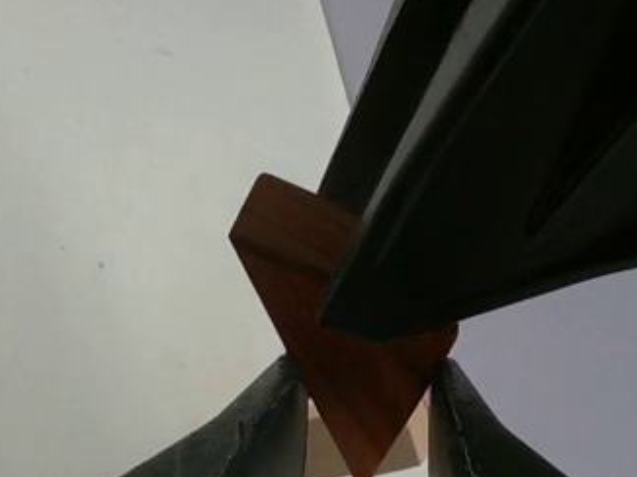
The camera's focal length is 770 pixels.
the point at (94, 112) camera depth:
38.1 centimeters
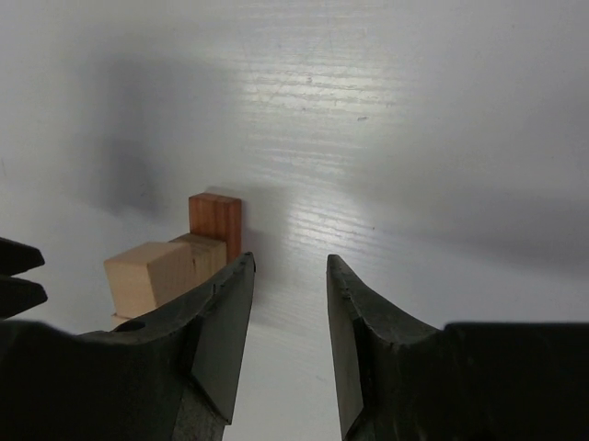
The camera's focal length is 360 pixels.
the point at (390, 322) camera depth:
8.0 centimeters
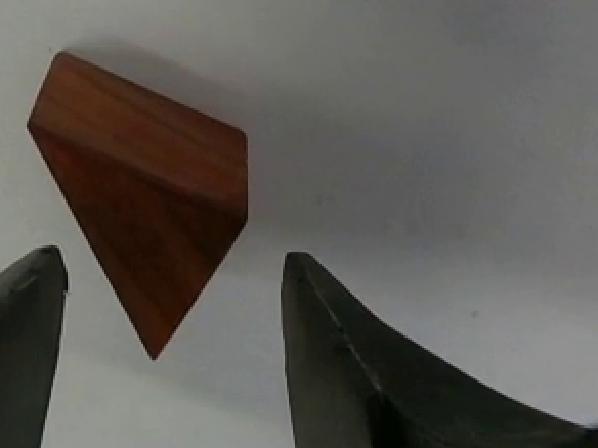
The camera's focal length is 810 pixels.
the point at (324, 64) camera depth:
15.6 centimeters
